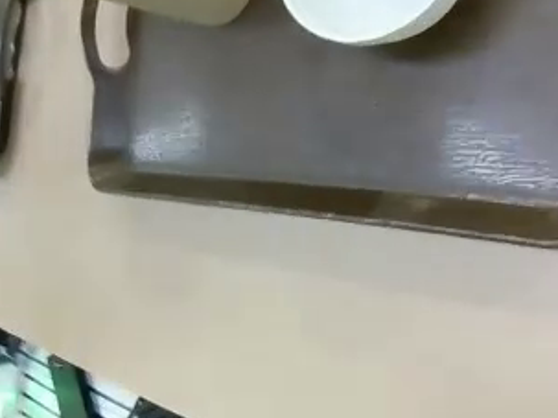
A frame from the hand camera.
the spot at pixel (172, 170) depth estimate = 0.491 metres
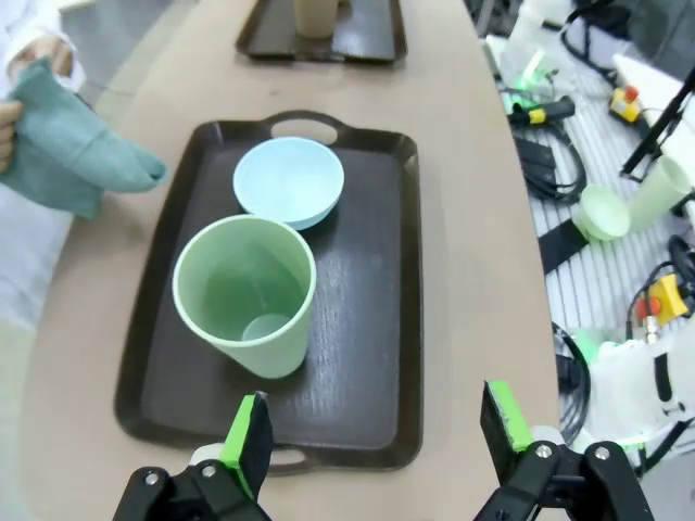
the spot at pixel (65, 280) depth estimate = 0.388 metres
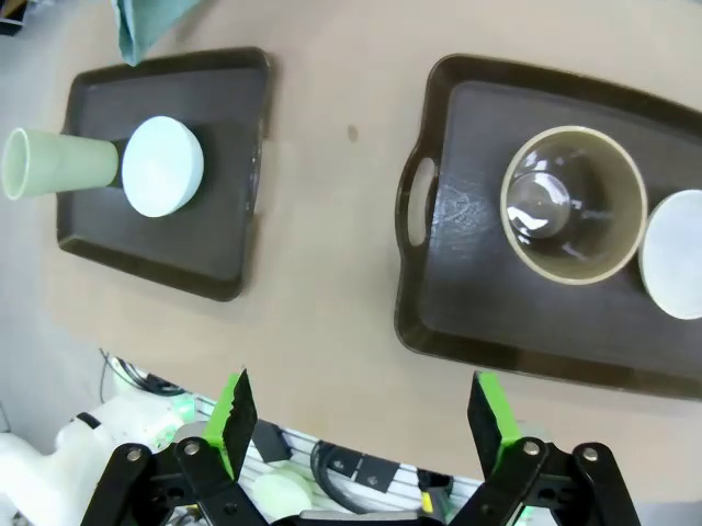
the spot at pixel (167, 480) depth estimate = 0.089 metres
